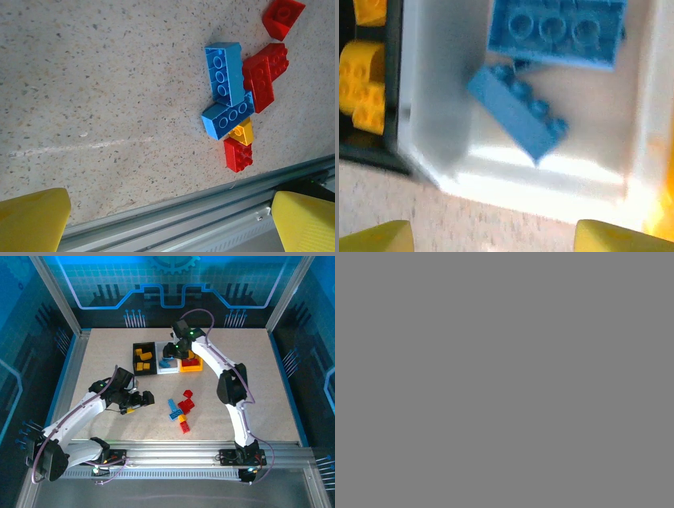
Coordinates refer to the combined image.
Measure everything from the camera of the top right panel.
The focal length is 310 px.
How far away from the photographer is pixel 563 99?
202 millimetres

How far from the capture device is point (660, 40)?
11.3cm

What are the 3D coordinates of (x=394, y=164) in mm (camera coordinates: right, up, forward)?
(-77, -27, 212)

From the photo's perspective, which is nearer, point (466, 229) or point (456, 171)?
point (456, 171)

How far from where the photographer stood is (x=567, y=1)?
0.500 feet

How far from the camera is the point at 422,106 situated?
156 millimetres

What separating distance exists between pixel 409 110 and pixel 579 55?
0.09 metres

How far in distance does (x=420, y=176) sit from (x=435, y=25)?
93 mm

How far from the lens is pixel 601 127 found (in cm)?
19.7

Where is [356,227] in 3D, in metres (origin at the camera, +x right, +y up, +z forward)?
(-0.140, -0.094, 0.285)

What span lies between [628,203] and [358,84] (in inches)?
7.96

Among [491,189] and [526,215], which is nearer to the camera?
[491,189]

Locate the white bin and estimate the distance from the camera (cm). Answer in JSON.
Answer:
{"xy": [439, 43], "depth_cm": 16.3}

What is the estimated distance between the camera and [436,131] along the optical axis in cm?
17.3

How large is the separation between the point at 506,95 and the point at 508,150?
0.05 metres

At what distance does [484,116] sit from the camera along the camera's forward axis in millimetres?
220

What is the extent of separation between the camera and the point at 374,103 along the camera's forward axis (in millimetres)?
207

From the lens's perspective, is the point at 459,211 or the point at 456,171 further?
the point at 459,211
